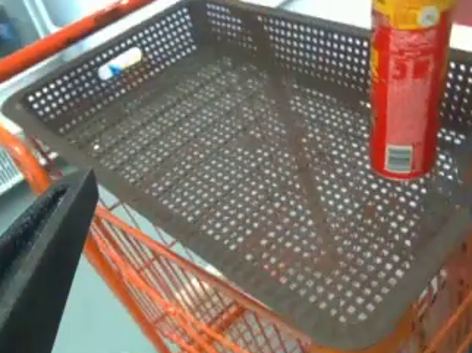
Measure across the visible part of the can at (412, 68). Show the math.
Physical size ≈ 6.0 cm
Edge pixels: (371, 68), (445, 69)
Size in pixels = √((445 - 371)² + (69 - 68)²) = 74 px
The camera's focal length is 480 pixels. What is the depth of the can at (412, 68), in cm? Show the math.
Depth = focal length × physical size / size in pixels = 480 × 6.0 / 74 = 38.9 cm
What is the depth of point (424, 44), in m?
0.37
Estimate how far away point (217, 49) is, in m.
0.71
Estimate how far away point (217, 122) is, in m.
0.61
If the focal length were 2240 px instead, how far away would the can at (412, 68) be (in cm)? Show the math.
Depth = focal length × physical size / size in pixels = 2240 × 6.0 / 74 = 181.6 cm
